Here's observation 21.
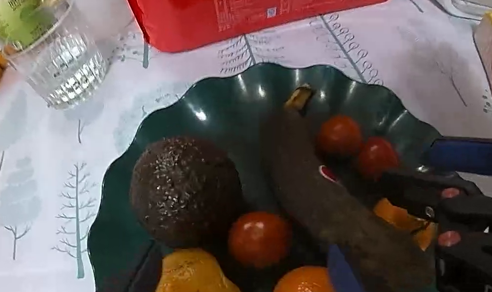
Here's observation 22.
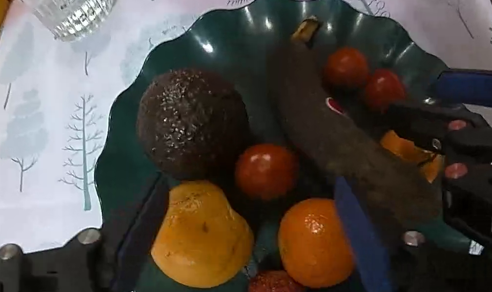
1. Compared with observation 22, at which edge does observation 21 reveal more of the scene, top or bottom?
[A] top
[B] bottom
A
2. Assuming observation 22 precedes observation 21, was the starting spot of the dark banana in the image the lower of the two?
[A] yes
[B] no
B
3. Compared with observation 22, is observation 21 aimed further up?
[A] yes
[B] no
A
